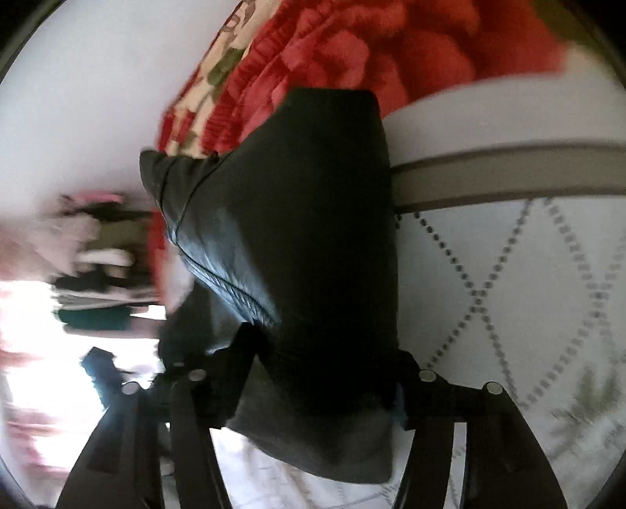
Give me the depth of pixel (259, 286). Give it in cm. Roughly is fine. The camera is 9 cm from pixel (259, 286).
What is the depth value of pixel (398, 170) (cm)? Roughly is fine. Maybe 12 cm.
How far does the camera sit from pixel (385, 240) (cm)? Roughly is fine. Estimated at 9 cm.
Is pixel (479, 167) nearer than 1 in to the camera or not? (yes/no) no
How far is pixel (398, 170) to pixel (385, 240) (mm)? Close to 57 mm.
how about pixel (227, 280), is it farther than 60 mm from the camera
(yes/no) yes
